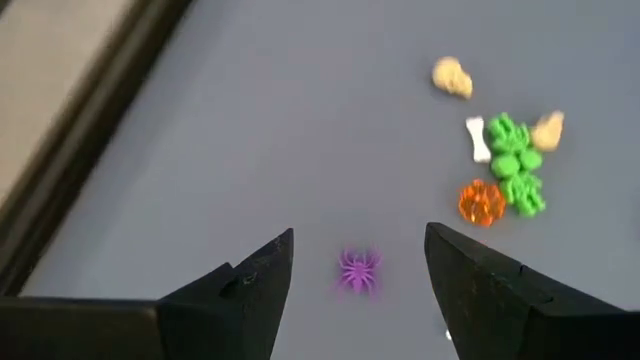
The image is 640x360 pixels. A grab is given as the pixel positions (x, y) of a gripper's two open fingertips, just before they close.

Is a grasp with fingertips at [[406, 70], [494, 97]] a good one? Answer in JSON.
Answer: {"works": true}

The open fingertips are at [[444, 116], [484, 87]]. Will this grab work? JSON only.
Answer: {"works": false, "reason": "slips"}

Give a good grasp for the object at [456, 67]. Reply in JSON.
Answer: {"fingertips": [[410, 113], [488, 54]]}

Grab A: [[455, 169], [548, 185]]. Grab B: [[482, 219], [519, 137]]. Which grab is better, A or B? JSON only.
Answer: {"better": "A", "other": "too_narrow"}

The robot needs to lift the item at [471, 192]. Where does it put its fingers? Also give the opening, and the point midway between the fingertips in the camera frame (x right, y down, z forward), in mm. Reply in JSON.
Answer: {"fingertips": [[482, 98], [542, 231]], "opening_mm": 82, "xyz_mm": [107, -12, 183]}

